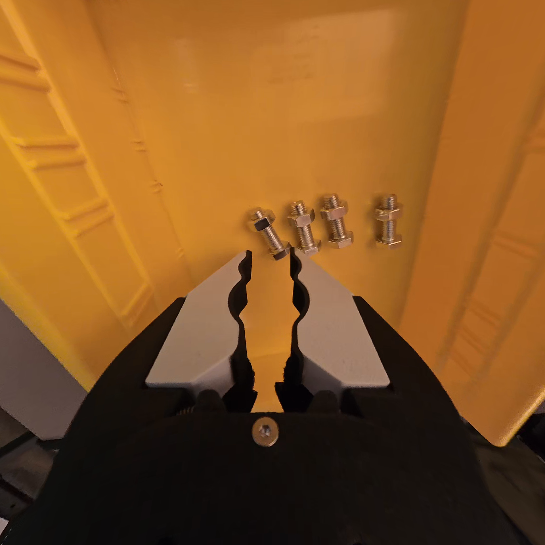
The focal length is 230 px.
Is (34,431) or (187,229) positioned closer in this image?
(187,229)

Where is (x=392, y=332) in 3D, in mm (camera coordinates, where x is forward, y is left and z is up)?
(78, -41, -21)

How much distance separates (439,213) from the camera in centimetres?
15.7

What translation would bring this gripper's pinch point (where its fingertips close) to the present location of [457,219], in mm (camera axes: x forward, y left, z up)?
(-8, -118, 19)

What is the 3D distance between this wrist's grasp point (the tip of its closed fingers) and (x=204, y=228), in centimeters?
5.1

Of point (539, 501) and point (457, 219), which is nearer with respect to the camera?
point (457, 219)

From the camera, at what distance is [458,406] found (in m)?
0.18

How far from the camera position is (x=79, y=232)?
0.284 ft

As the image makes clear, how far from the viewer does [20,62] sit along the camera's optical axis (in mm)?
72

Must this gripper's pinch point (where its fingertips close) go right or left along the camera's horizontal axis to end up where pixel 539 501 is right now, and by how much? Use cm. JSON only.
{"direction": "right", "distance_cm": 38.3}

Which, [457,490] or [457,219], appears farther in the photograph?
[457,219]

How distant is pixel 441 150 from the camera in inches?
5.76

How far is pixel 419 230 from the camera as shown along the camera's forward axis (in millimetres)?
178

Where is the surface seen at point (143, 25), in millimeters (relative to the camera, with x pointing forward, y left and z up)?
(111, 62, 120)

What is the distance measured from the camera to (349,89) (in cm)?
13.1

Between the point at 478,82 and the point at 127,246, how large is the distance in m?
0.20

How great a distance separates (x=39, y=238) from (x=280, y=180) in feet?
0.40

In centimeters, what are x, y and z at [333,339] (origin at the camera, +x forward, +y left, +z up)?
(7.6, -2.0, -2.2)

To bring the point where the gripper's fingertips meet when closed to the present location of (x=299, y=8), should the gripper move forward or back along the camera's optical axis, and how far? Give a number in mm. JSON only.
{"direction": "back", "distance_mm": 40}

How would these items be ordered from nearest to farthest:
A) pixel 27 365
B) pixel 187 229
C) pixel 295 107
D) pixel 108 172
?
1. pixel 108 172
2. pixel 295 107
3. pixel 187 229
4. pixel 27 365

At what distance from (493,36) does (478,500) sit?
0.18m

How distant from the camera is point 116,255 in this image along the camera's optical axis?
104 mm

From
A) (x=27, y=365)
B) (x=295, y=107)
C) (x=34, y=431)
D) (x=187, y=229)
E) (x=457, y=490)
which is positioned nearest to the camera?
(x=457, y=490)

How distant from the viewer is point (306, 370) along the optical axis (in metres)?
0.07

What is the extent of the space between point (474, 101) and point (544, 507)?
0.54m

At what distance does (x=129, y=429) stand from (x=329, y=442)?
0.05 metres

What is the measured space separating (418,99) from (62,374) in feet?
1.21
